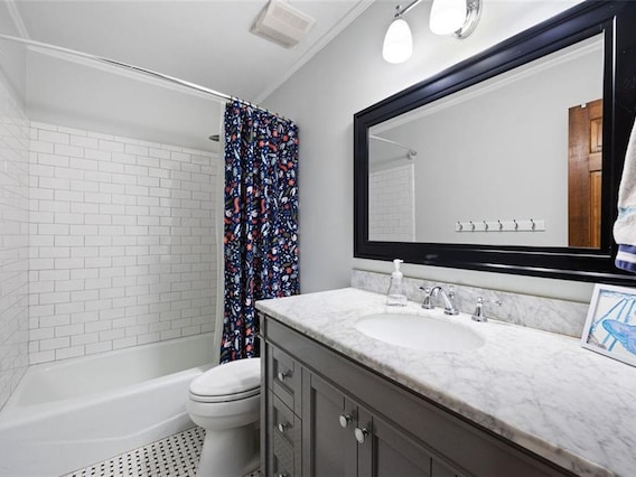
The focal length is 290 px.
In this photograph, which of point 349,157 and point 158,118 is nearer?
point 349,157

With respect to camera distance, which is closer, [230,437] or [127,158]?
[230,437]

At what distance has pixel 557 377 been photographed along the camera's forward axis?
1.90ft

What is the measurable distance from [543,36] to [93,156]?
8.99 ft

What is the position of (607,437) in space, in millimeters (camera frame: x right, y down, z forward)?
(428, 293, 407)

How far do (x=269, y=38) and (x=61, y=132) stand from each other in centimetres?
163

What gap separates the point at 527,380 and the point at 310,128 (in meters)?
1.83

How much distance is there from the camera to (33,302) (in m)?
2.00

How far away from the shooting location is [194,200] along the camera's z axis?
103 inches

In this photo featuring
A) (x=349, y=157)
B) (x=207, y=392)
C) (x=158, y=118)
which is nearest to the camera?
(x=207, y=392)

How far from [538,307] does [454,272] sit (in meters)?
0.32

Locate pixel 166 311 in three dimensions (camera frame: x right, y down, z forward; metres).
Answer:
(-1.29, 0.63, 2.49)

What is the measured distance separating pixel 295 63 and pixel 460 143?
4.96 feet

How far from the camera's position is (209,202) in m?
2.69

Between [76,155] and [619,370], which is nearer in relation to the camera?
[619,370]

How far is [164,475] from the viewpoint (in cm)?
147

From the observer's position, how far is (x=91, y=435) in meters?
1.55

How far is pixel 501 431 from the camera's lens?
451mm

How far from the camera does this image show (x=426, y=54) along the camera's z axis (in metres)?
1.24

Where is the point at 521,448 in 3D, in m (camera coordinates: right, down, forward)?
(0.33, 0.34, 0.45)

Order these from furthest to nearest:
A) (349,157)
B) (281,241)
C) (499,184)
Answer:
(281,241), (349,157), (499,184)

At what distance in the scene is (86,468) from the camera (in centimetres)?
153

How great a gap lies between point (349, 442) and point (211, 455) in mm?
996
